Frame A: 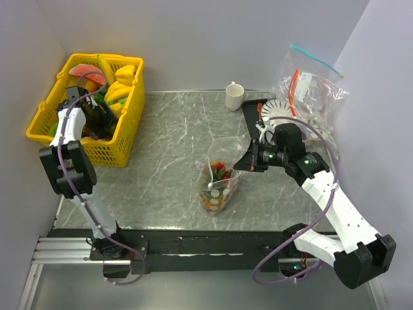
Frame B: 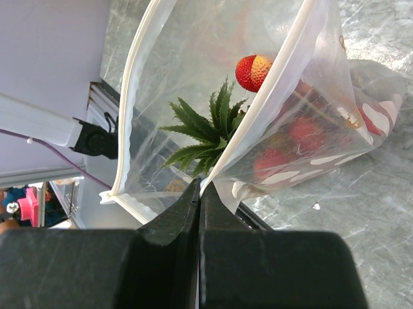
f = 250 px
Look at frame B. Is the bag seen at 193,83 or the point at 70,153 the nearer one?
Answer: the bag seen at 193,83
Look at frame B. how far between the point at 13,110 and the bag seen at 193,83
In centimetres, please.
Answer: 30.5 cm
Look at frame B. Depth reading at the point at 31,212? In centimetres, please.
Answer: 136.1 cm
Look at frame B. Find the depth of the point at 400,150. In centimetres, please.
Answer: 26.3 cm
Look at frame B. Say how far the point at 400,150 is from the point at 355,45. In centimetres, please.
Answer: 12.6 cm
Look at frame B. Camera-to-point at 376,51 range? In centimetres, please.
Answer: 26.9 cm
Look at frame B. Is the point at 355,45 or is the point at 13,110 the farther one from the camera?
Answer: the point at 13,110
